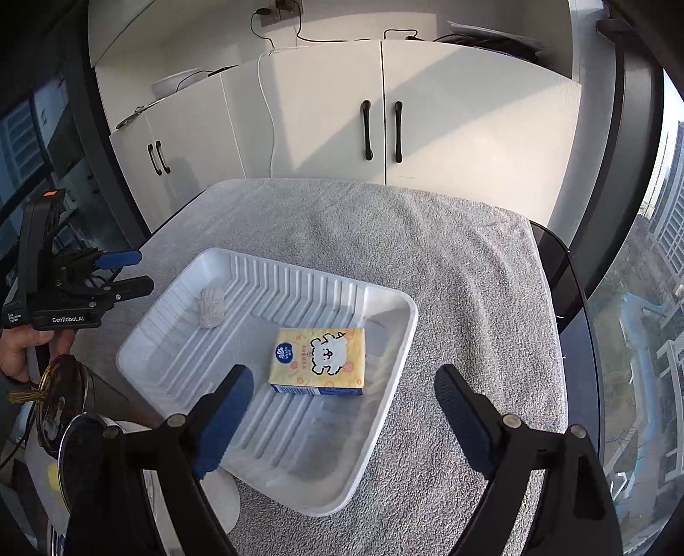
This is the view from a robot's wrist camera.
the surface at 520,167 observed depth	14.7 inches
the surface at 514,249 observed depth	12.0 inches
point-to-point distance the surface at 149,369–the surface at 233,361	4.3 inches
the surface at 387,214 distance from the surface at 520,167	12.0 inches
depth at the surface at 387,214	14.6 inches
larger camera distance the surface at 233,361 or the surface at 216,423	the surface at 233,361
